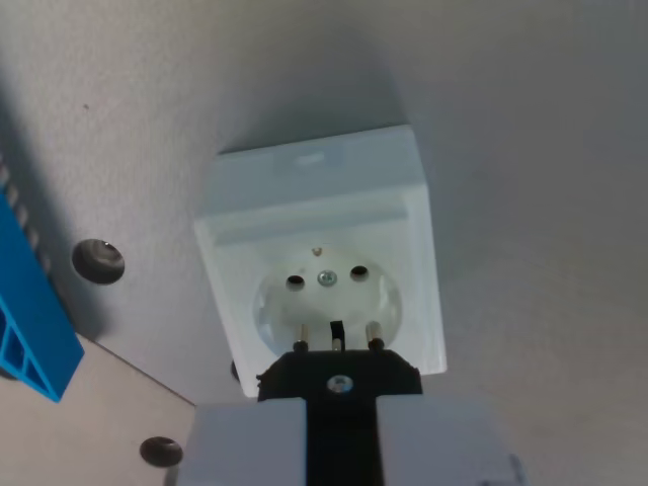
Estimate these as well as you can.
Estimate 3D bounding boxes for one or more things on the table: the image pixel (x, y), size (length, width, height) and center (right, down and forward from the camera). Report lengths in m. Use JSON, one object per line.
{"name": "white power socket", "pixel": [311, 235], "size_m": [0.058, 0.057, 0.049], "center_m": [0.001, 0.003, 0.184]}

